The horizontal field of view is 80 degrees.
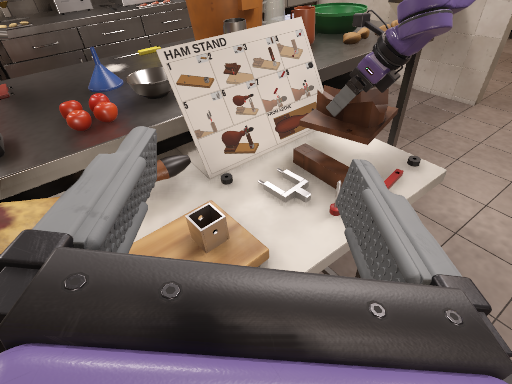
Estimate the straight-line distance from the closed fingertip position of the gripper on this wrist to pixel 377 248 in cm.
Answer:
6.9

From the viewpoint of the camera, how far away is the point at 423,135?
2334mm

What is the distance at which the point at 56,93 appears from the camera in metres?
1.020

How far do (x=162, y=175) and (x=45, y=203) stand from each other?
21.8cm

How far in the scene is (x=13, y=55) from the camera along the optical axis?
211.9 cm

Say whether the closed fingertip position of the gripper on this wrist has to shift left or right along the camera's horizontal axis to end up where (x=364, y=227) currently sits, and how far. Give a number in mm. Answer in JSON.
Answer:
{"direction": "right", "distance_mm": 48}

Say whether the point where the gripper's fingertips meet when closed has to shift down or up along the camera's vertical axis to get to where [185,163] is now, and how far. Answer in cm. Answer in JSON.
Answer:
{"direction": "up", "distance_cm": 5.3}

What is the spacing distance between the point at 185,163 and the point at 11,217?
1.072ft

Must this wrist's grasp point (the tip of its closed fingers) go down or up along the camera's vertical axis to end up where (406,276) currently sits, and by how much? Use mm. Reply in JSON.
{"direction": "down", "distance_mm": 38}

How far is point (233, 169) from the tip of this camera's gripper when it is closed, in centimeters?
60.1

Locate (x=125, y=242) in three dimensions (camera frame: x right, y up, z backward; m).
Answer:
(-0.048, -0.018, -0.110)

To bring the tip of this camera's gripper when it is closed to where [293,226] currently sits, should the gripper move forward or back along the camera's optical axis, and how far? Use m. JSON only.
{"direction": "forward", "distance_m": 0.435}

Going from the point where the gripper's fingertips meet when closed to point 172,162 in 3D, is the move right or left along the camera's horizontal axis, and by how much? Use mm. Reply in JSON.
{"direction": "left", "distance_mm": 183}

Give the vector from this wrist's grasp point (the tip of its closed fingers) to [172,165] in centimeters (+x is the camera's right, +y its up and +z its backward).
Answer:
(-18.2, 4.6, -51.0)

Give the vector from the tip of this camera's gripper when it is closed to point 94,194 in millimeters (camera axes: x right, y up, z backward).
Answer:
(-48, -13, 60)

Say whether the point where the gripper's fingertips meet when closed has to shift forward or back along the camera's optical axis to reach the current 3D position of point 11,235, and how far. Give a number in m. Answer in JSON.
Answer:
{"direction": "forward", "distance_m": 0.348}

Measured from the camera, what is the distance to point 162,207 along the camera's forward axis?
2.153ft

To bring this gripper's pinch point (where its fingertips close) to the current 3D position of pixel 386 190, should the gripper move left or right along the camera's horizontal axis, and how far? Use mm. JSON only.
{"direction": "right", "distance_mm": 56}

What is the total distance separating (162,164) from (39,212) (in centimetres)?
23.9

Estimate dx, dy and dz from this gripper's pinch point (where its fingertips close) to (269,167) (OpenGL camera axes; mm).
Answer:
(35, 49, -593)
